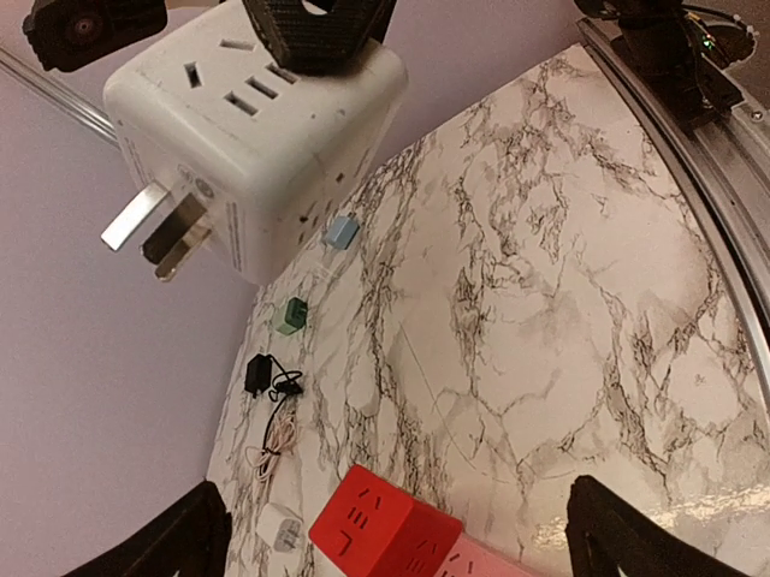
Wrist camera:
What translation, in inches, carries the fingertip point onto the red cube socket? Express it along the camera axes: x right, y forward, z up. (-0.4, 4.0, -2.9)
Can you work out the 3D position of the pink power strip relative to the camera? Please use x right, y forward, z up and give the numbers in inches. (1.8, 8.2, -6.2)
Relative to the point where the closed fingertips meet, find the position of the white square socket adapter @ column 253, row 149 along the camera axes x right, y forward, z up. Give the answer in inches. (-1.1, -0.9, 3.2)
